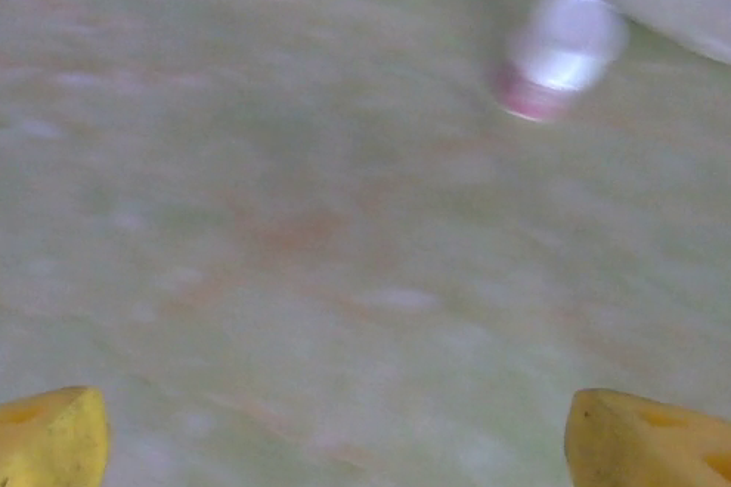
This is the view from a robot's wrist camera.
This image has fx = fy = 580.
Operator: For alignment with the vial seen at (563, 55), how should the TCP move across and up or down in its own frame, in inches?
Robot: Right: 3.0 in / up: 0.8 in.
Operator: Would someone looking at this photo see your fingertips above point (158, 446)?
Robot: Yes.
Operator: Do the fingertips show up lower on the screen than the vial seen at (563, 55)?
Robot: Yes.
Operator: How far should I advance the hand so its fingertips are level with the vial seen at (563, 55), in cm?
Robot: 12.9 cm.
